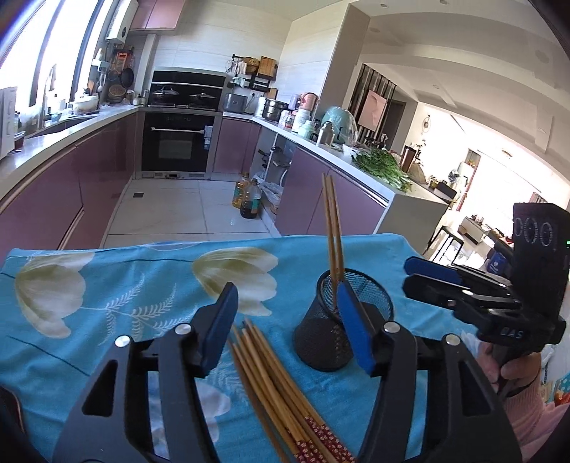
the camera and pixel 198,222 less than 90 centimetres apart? No
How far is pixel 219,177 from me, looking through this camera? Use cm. It's roughly 238.1 centimetres from the lens.
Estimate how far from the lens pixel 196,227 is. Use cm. I'd estimate 160.0 centimetres.
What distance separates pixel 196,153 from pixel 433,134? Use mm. Best guess: 4885 millimetres.
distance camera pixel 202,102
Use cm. About 191.1 centimetres from the camera.
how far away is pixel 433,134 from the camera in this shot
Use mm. It's roughly 3886 millimetres from the lens.
